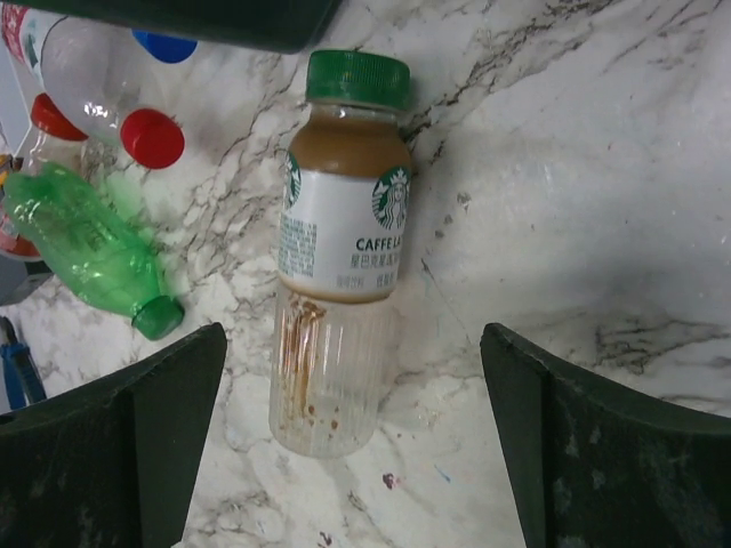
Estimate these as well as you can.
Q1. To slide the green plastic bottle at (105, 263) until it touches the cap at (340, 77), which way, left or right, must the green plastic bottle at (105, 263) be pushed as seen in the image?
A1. right

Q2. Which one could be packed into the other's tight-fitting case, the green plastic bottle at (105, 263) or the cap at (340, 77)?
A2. the cap

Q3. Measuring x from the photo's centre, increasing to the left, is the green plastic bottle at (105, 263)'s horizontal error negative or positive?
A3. positive

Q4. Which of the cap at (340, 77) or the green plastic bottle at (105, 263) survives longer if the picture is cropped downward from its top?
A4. the green plastic bottle

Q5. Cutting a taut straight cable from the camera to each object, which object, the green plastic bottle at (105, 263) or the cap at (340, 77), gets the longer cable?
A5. the green plastic bottle

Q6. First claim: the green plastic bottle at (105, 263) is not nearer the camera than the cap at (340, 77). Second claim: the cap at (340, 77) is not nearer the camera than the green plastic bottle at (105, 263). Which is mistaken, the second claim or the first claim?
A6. the second claim

